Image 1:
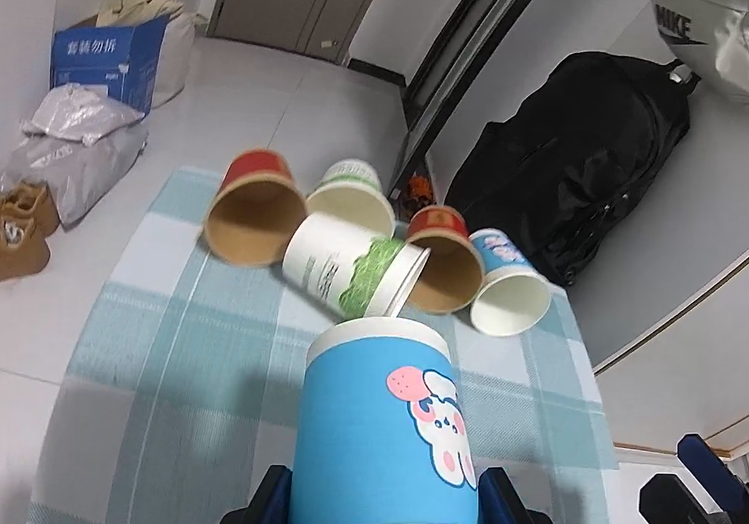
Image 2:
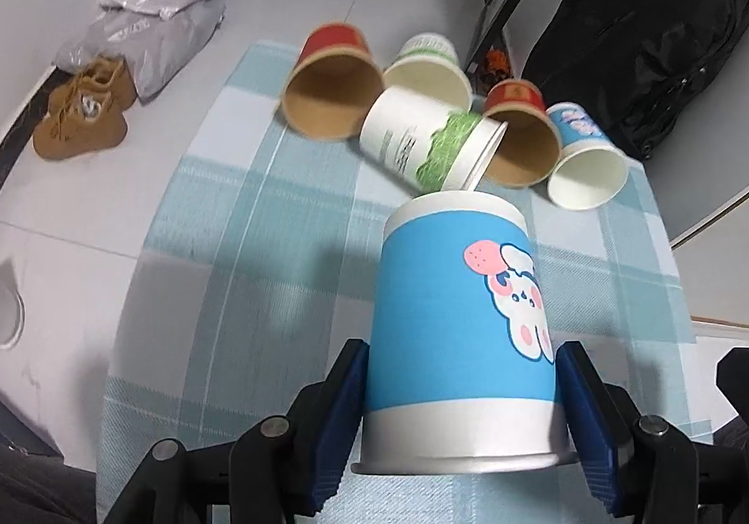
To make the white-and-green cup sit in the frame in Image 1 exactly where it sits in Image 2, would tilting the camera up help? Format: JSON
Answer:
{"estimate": "no"}
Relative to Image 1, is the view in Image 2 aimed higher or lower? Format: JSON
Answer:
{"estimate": "lower"}
